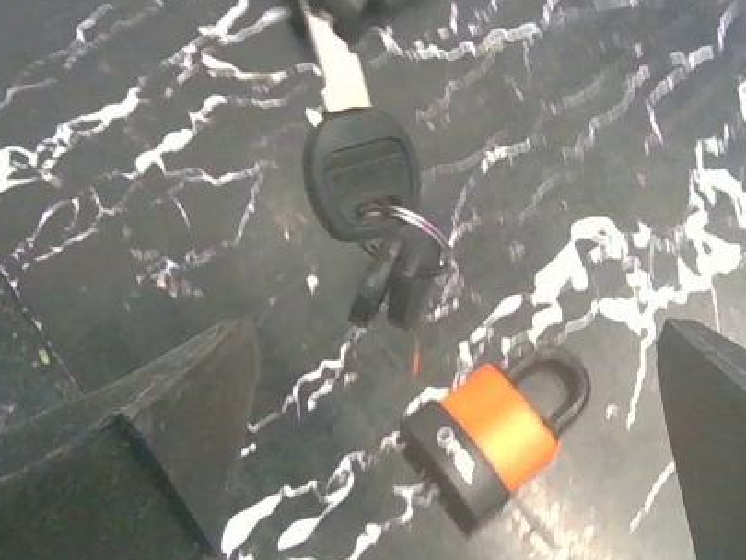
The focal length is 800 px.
Q: Would the lens need a longer focus distance for the padlock at 479,441 than for the key at 360,155?
A: Yes.
Q: If the camera were focused on the key at 360,155, would switching to the padlock at 479,441 mean focusing farther away?
A: Yes.
Q: Between the claim that the key at 360,155 is further left than the padlock at 479,441 and the claim that the padlock at 479,441 is further left than the key at 360,155, which is mistaken, the second claim or the first claim?
A: The second claim.
Q: To line the padlock at 479,441 up vertically with the key at 360,155 in the picture, must the padlock at 479,441 slide to the left?
A: Yes.
Q: Using top-left origin pixel coordinates, which of the key at 360,155 or the padlock at 479,441 has the maximum vertical coordinate?
A: The padlock.
